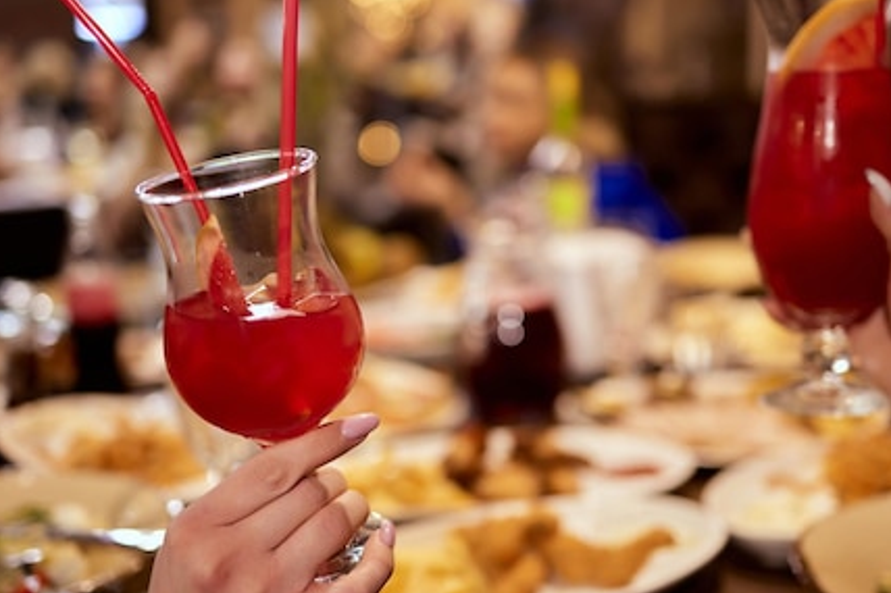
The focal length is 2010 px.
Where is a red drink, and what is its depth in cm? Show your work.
Location: (823, 192)
Edges: (817, 327), (831, 71)
Size in the image = √((831 - 817)² + (327 - 71)²) = 256 px
Actual size ≈ 12.9 cm
Distance from the camera = focal length × actual size / size in the image = 2010 × 12.9 / 256 = 101.3 cm
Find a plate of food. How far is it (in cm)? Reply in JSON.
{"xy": [525, 575], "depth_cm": 112.8}
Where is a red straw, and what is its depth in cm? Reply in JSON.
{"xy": [134, 80], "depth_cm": 87.0}
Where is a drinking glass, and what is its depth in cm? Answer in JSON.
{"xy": [827, 163], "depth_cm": 100.6}
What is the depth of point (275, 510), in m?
0.83
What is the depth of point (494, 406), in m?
1.50
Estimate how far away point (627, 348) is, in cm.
161.0
